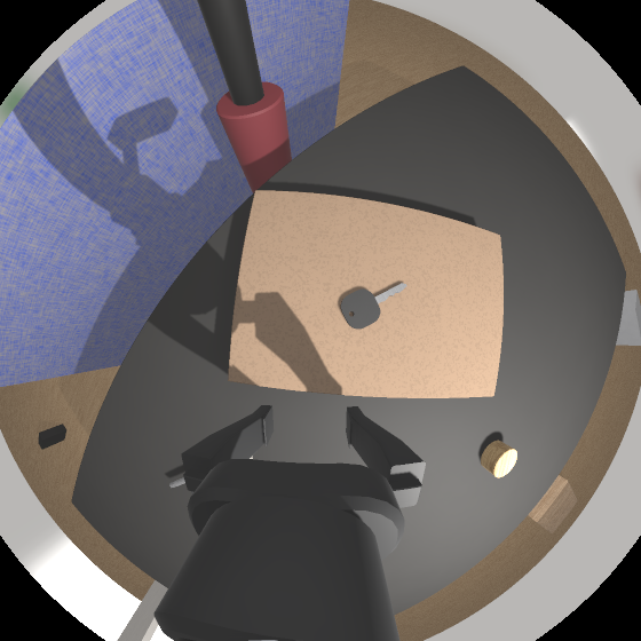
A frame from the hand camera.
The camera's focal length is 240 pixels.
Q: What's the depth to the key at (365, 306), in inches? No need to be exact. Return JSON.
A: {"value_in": 7}
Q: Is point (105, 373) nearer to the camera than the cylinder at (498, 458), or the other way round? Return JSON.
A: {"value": "cylinder at (498, 458)"}
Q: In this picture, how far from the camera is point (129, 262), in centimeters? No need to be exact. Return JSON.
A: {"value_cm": 48}
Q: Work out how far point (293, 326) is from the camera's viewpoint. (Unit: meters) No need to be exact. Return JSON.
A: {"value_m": 0.18}
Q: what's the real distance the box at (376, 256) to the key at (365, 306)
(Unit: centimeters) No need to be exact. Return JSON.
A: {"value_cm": 4}
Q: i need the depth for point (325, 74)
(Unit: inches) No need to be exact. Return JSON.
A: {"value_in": 18}
